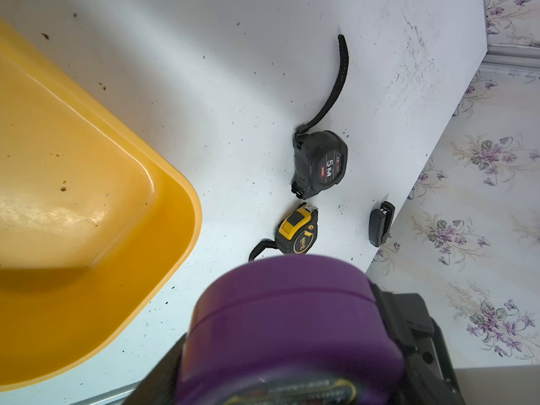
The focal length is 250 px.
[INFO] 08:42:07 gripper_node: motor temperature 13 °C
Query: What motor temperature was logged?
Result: 13 °C
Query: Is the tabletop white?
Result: Yes, it's white.
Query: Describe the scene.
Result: A white surface holds a large yellow-orange plastic container, tape measures and a small black object near the edge. A purple and black object fills the bottom of the view, close to the camera. Pale floral wallpaper covers the wall at the right.
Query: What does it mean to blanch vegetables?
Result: Boil briefly, then cool in ice water
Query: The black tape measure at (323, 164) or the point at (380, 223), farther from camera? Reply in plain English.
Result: I'd go with the point at (380, 223).
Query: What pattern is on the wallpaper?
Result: Purple flowers on a pale background
